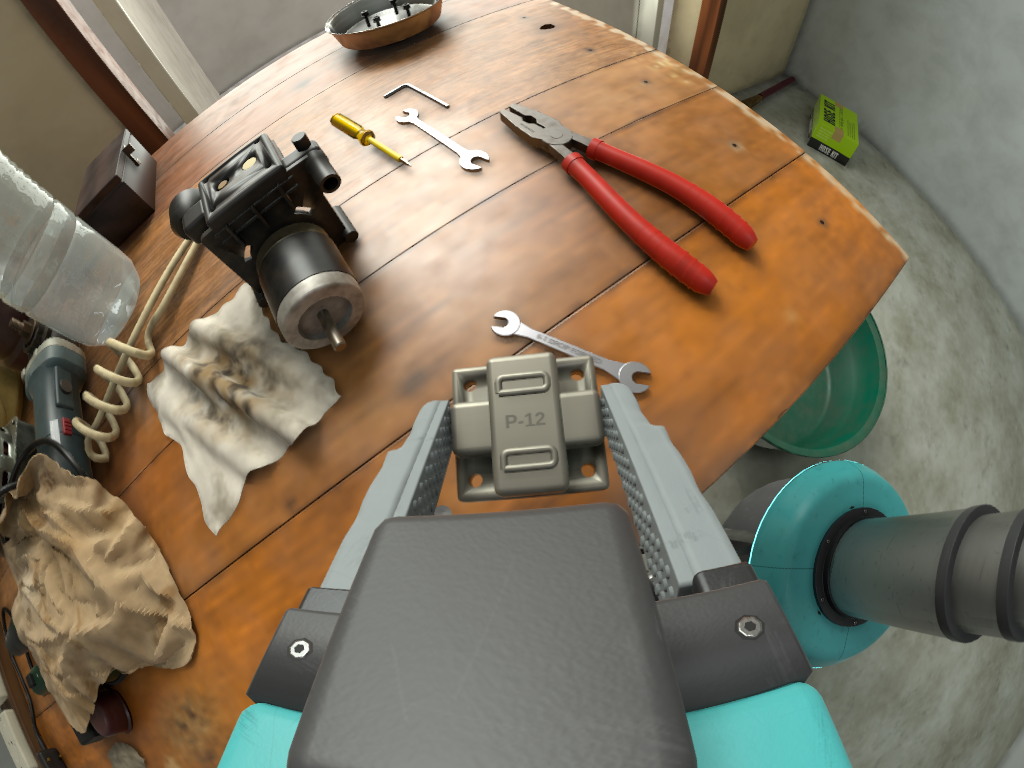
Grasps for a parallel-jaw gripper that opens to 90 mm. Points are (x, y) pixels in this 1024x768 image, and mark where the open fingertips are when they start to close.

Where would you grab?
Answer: [[229, 423], [254, 376]]

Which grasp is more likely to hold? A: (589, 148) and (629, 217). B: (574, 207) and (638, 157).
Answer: B

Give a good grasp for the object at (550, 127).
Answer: [[582, 223], [659, 163]]

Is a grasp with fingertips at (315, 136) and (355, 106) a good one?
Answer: No

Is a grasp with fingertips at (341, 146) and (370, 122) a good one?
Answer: Yes

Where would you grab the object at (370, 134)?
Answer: [[353, 153], [384, 130]]

